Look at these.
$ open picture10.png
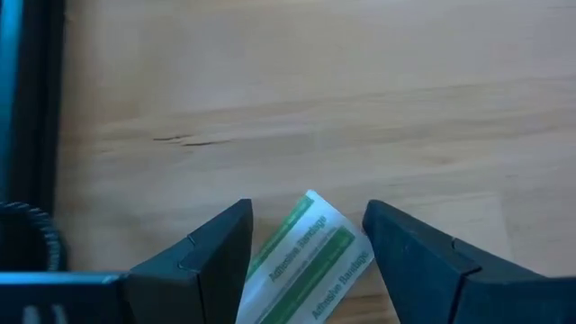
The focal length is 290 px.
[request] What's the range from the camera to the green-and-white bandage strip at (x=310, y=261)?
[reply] Close to 102 mm.
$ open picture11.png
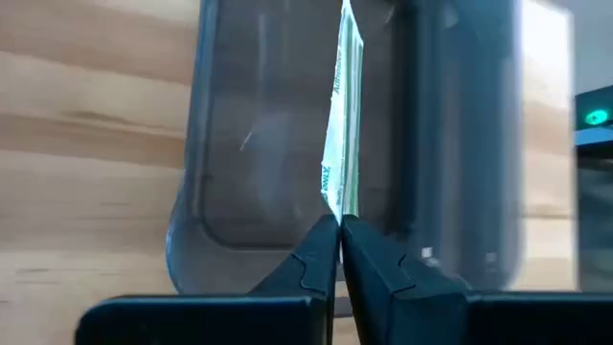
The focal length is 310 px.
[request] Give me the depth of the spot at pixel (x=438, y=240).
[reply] Maybe 206 mm.
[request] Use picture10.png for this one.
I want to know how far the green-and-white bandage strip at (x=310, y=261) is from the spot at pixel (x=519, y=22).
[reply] Best guess: 129 mm.
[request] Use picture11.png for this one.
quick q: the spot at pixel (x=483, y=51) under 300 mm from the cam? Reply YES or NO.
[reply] YES
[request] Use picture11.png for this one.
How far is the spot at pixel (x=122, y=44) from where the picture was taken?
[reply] 154 mm or so.
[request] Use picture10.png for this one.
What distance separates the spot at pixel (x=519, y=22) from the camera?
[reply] It's 120 mm away.
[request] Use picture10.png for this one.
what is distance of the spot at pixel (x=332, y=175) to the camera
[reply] I'd say 110 mm.
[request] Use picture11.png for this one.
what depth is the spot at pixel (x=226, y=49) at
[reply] That's 172 mm.
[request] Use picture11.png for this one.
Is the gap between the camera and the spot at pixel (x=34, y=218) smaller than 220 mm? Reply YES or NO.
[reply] YES
